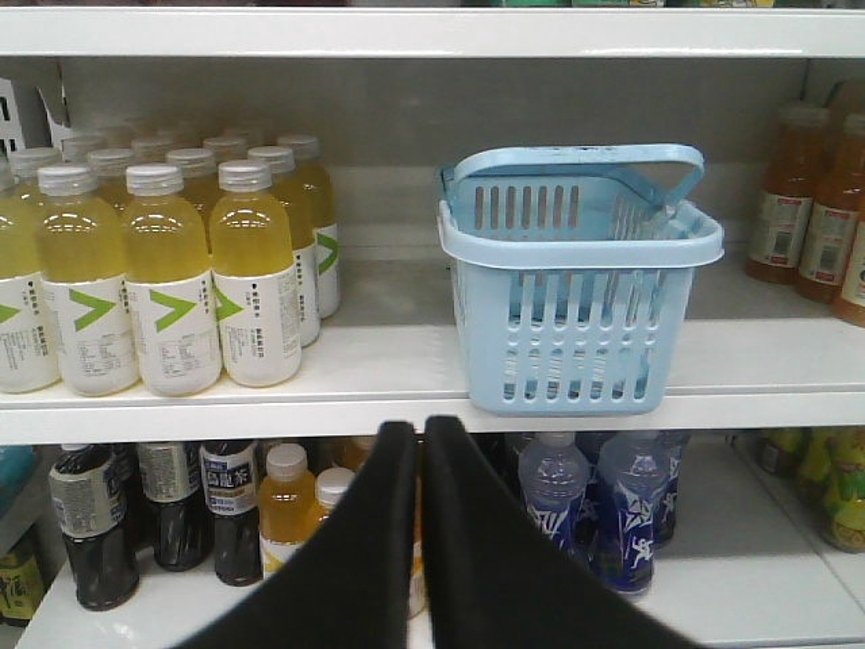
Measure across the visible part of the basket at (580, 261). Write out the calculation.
Actual size ≈ 20.2 cm
Opposite edges: (578, 148), (584, 413)
Size in pixels = √((584 − 578)² + (413 − 148)²) = 265 px
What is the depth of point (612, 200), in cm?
66.8
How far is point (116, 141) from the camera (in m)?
0.651
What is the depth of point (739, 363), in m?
0.608
